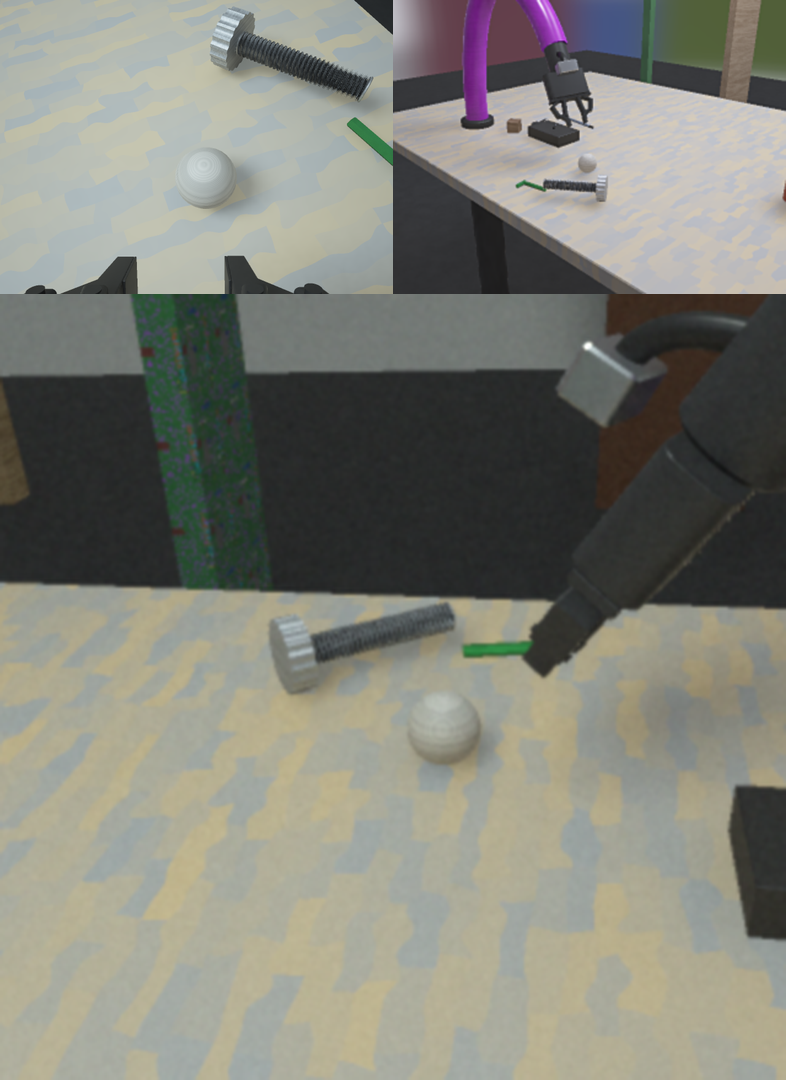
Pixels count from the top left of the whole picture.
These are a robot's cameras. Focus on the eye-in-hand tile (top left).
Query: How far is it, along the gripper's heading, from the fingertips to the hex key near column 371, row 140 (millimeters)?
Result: About 108 mm
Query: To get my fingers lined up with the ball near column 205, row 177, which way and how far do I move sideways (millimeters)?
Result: Right 10 mm
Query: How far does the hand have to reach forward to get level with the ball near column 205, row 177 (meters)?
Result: About 0.069 m
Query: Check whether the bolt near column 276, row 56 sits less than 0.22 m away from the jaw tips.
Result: Yes
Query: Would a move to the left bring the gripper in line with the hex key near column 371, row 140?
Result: No
